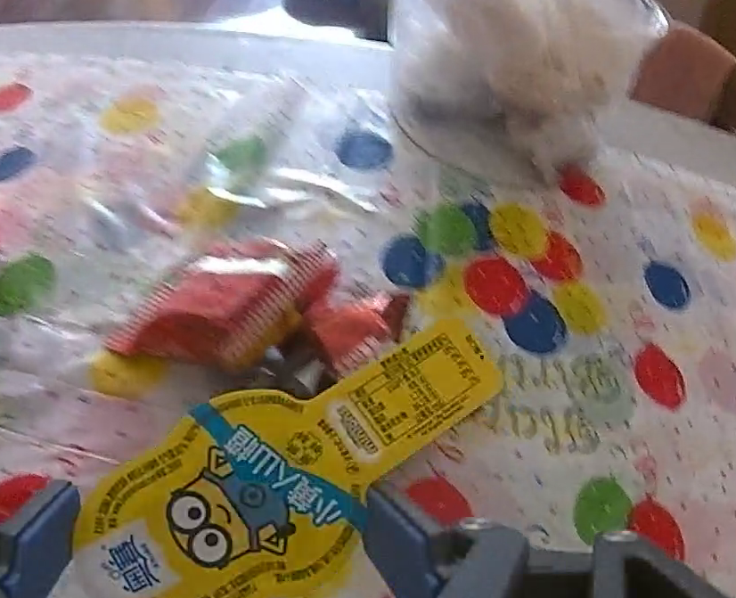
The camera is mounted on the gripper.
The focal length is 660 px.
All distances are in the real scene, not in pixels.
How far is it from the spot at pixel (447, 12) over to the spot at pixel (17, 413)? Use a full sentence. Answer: A string stretched from the spot at pixel (447, 12) to the spot at pixel (17, 413) would measure 38.0 centimeters.
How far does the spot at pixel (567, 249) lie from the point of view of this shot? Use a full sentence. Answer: The spot at pixel (567, 249) appears at a camera distance of 46.3 centimeters.
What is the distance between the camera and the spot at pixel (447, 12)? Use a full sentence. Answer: The spot at pixel (447, 12) is at a depth of 43.9 centimeters.
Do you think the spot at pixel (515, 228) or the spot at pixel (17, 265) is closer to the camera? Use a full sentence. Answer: In this photo, of the spot at pixel (515, 228) and the spot at pixel (17, 265), the one closer to the camera is the spot at pixel (17, 265).
